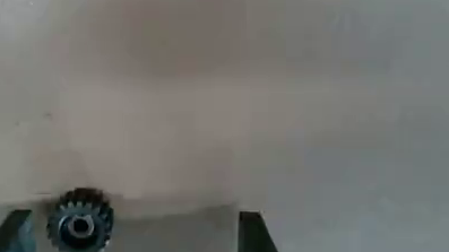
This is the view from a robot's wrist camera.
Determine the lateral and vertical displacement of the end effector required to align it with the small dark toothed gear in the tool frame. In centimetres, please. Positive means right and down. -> (-1.9, -0.3)
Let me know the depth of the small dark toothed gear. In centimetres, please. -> 15.0
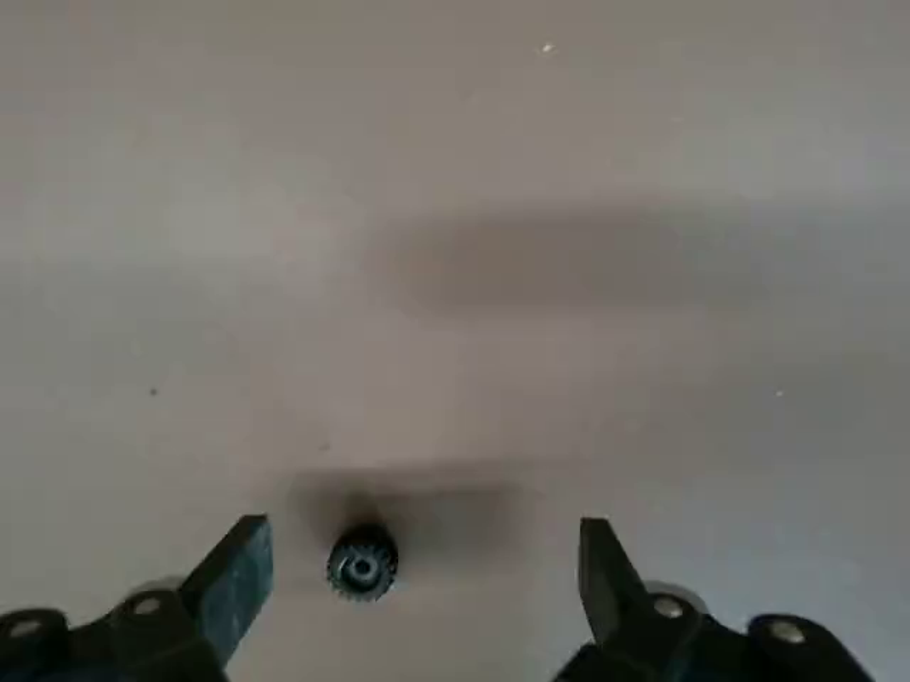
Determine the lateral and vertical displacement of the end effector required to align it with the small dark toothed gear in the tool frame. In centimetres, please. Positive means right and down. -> (-2.3, +2.2)
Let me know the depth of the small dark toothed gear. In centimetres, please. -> 17.6
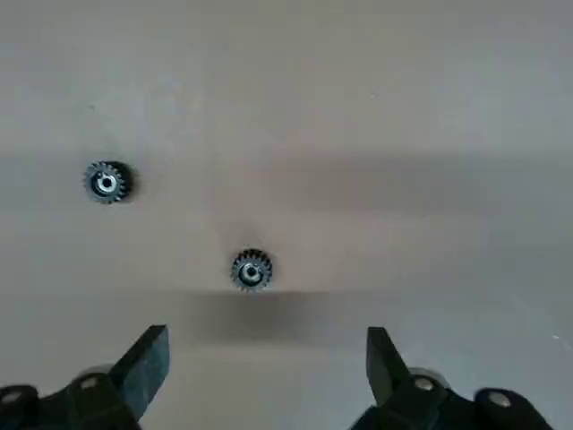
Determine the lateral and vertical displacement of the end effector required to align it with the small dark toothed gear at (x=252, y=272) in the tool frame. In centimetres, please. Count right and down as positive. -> (-1.2, -1.8)
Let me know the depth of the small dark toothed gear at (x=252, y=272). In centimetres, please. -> 18.6
